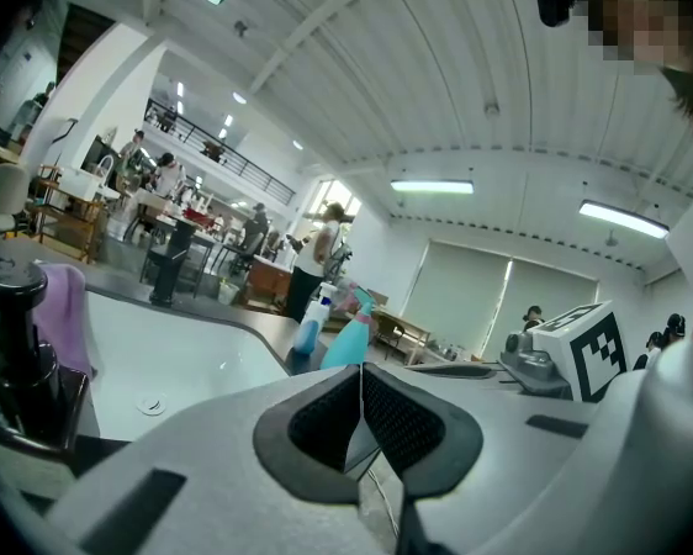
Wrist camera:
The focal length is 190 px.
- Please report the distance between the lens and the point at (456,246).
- 346.4 centimeters
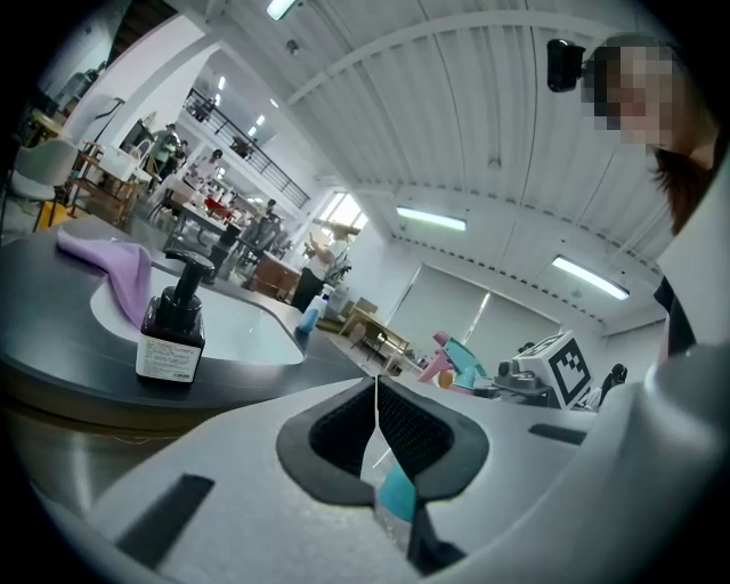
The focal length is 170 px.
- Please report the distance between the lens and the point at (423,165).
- 198.4 centimeters
